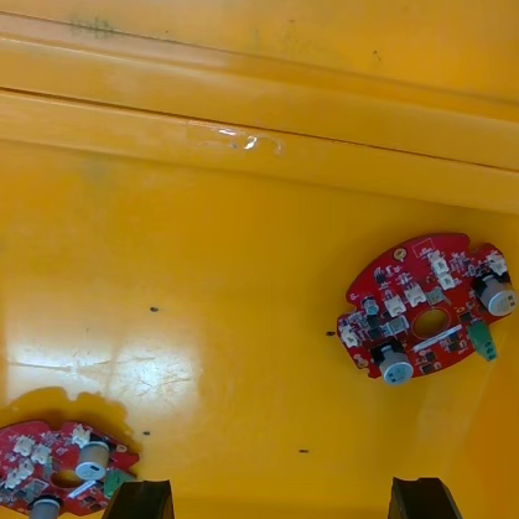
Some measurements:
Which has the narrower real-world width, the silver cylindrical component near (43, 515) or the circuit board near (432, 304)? The silver cylindrical component.
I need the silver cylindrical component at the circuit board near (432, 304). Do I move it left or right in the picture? Right.
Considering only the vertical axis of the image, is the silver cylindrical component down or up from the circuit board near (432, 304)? Down.
